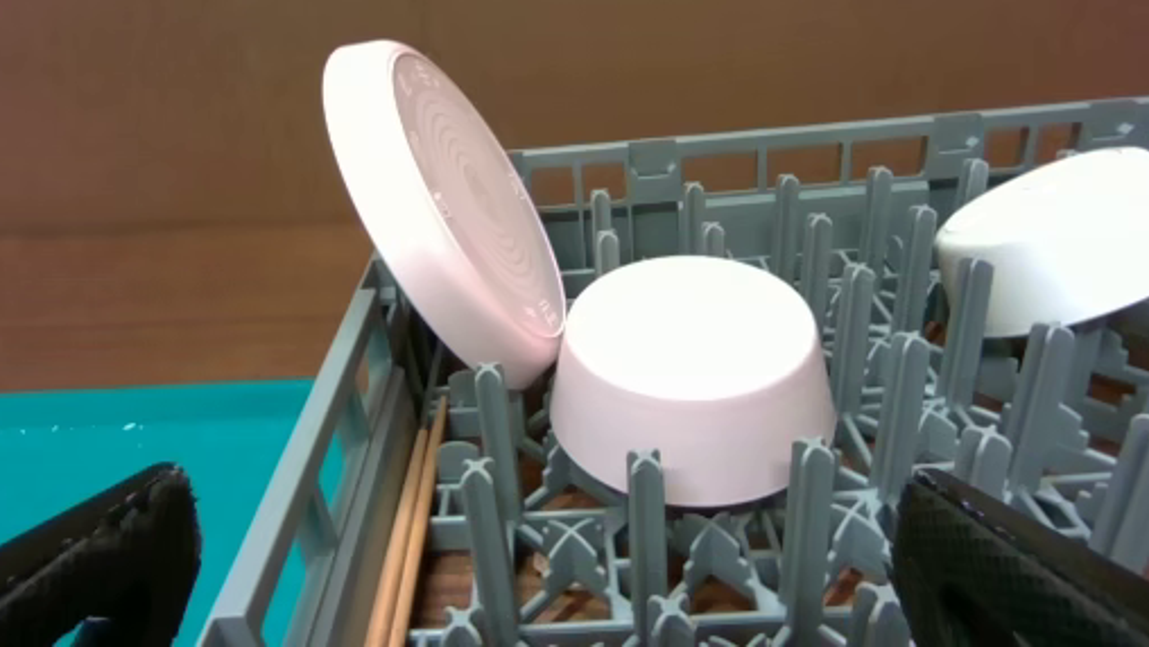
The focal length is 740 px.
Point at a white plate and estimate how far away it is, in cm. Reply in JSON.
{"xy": [437, 186], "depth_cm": 29.8}
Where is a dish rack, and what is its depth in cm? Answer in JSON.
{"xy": [1095, 419], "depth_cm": 33.6}
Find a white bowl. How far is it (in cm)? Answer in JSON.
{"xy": [1095, 229], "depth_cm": 30.1}
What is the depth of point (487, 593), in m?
0.25
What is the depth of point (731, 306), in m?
0.29
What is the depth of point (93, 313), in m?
0.55
